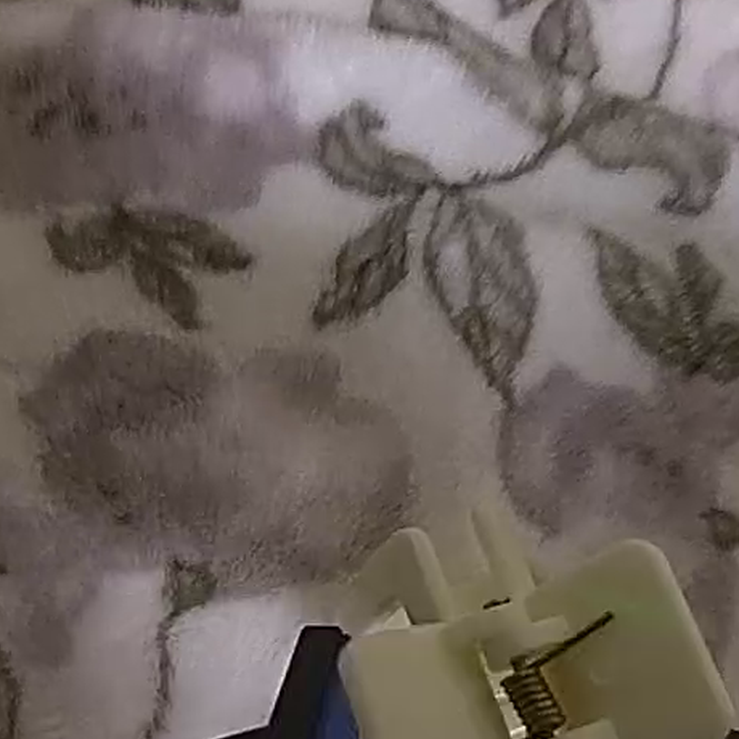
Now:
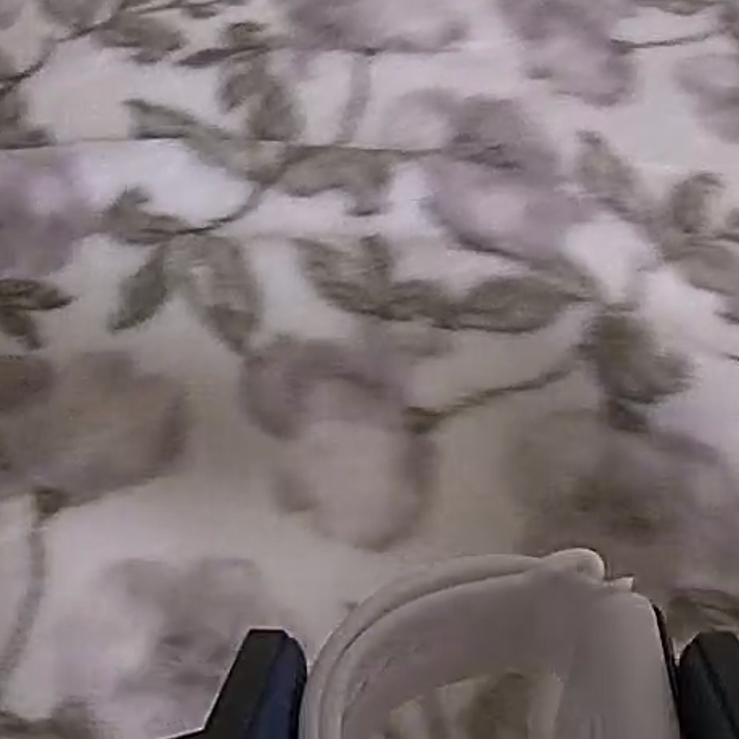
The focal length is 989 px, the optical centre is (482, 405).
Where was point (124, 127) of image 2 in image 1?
[355, 9]
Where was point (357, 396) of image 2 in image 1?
[648, 481]
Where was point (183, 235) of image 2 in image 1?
[431, 191]
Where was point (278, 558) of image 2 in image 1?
hidden
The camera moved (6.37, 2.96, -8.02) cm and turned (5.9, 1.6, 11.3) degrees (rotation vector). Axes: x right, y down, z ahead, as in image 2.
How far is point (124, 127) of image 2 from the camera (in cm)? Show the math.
Match in image 1: (355, 9)
Lens distortion: too large to triangulate
Depth ≈ 28.1 cm
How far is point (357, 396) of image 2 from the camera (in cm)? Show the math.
Match in image 1: (648, 481)
Lens distortion: small
With the camera's turn undone = (648, 481) rotated by (-5.9, -1.6, -11.3) degrees = (643, 552)
Shift in x = 643 - 357 = 286 px
Pixels from centre = 643 - 482 = 161 px
Depth = (focal length * move right - pixels from centre * move ahead) / shift = (989 * 6.37 - 161 * (-8.02)) / 286 = (6299.93 - (-1291.22)) / 286 = 7591.15 / 286 = 26.5 cm
